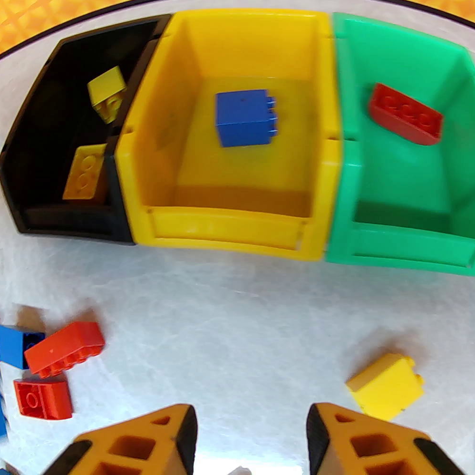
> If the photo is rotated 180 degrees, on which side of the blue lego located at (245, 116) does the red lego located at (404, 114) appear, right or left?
left
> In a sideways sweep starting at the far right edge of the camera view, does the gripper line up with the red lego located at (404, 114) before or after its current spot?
before
